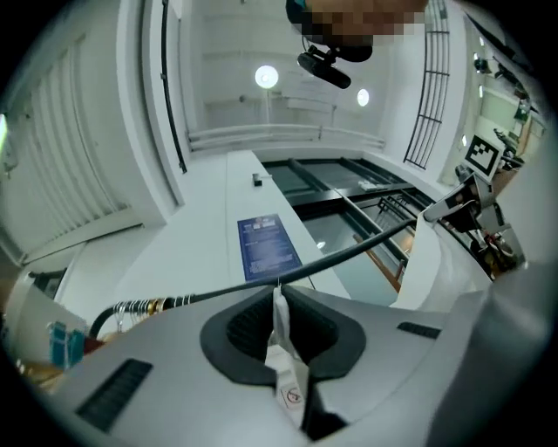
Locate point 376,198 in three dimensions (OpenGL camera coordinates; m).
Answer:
(1.628, 0.366, -1.870)

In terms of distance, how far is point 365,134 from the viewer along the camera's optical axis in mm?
3778

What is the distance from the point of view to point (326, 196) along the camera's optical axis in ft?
5.582

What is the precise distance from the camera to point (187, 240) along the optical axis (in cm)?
79.0

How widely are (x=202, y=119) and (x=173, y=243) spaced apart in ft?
11.927

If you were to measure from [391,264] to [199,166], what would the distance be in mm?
2984

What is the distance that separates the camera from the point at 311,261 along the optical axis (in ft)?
2.247

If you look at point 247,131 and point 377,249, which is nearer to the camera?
point 377,249

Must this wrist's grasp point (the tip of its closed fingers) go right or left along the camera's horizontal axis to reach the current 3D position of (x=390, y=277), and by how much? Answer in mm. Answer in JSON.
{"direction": "right", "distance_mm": 507}

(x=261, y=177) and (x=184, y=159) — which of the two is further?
(x=184, y=159)

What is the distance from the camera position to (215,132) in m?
2.462

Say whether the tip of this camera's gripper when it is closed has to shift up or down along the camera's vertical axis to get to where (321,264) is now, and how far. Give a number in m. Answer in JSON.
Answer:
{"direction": "down", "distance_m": 0.034}

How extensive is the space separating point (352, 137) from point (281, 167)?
275.7cm

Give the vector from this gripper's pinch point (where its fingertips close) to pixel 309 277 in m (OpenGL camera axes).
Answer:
(0.153, -0.226, -0.505)

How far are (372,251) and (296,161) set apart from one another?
3.192 meters

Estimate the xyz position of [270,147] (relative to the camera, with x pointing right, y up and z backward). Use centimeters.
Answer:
(-15.8, 176.3, -292.1)

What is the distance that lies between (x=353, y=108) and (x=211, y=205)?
5221 millimetres

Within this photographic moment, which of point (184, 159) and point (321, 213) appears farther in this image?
point (184, 159)

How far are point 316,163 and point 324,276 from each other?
3.584 meters

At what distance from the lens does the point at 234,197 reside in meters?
1.172

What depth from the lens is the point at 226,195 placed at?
1.211 metres

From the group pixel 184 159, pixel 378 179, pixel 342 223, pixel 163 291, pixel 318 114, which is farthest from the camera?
pixel 318 114

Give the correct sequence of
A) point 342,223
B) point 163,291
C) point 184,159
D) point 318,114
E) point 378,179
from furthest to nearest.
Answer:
point 318,114
point 378,179
point 184,159
point 342,223
point 163,291

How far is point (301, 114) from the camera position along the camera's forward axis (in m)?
3.166

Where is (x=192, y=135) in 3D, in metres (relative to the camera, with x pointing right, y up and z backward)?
(-1.864, 1.865, -2.309)

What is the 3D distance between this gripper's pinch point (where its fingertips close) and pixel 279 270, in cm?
56.6

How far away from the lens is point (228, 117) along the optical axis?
9.541 feet
